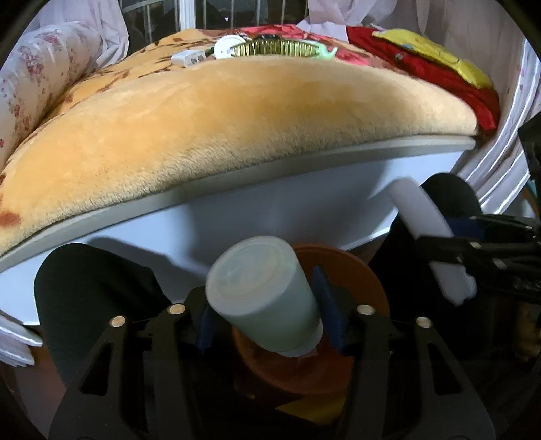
> Find the pale green bottle. Give the pixel, then the depth in centimetres.
x=266, y=291, 7.3cm
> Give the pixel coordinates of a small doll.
can't see any small doll
